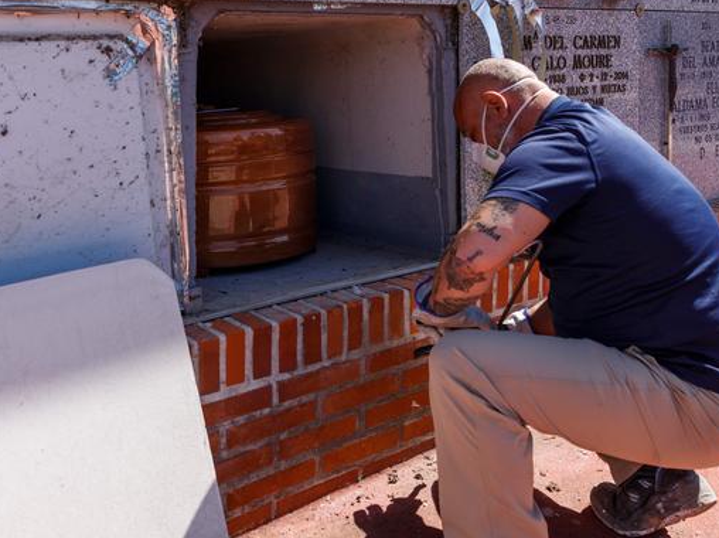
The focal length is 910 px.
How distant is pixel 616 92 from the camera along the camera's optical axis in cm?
399

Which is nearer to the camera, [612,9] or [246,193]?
[246,193]

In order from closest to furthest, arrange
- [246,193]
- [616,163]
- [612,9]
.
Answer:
[616,163], [246,193], [612,9]

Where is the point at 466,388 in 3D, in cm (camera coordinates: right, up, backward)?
(26, -29, -223)

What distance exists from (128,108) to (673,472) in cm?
185

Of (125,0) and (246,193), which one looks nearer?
(125,0)

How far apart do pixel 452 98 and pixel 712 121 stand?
1962mm

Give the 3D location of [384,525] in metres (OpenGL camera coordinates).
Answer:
(0.07, -0.77, -2.72)

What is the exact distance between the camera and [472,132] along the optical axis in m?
2.57

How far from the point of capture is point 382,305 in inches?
117

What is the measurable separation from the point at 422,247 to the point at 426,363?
23.6 inches

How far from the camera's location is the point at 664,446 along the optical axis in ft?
7.46

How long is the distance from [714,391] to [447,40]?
1.60m

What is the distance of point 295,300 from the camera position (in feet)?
9.56

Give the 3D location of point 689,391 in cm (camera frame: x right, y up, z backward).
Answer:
(81, -30, -225)

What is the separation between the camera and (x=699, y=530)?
2.72 metres

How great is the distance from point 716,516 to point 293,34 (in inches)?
94.7

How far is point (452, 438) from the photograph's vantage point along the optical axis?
7.38 feet

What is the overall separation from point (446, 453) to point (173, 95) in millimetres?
1233

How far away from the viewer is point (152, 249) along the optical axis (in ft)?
8.48

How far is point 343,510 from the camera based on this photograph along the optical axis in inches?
111

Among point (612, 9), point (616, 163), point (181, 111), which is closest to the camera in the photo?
point (616, 163)

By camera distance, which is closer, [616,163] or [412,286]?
[616,163]
